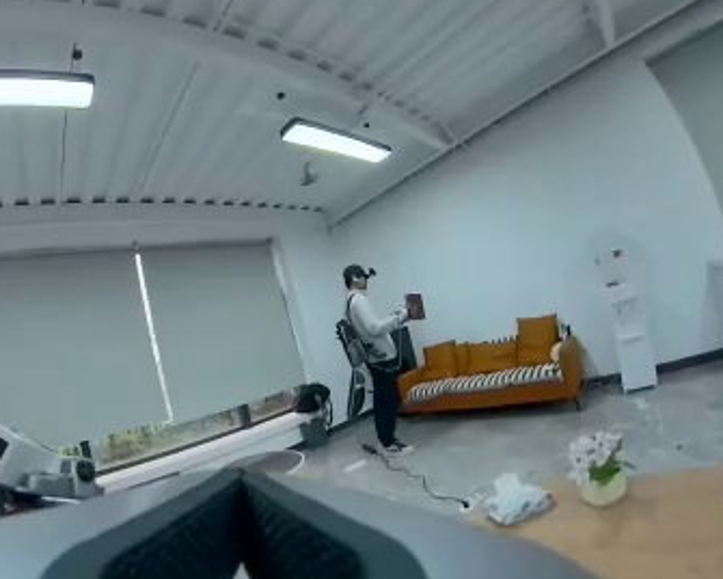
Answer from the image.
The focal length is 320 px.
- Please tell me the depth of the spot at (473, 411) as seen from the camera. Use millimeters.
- Looking through the camera, the spot at (473, 411) is about 3396 mm away.
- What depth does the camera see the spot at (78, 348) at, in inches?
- The spot at (78, 348) has a depth from the camera of 81.7 in.
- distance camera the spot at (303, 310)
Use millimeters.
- The spot at (303, 310) sits 4038 mm from the camera.
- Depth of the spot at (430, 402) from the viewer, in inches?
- From where the picture was taken, the spot at (430, 402) is about 130.9 in away.
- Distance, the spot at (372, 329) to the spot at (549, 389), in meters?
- The direct distance between the spot at (372, 329) and the spot at (549, 389) works out to 1.569 m.
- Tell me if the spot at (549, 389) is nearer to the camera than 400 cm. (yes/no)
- yes
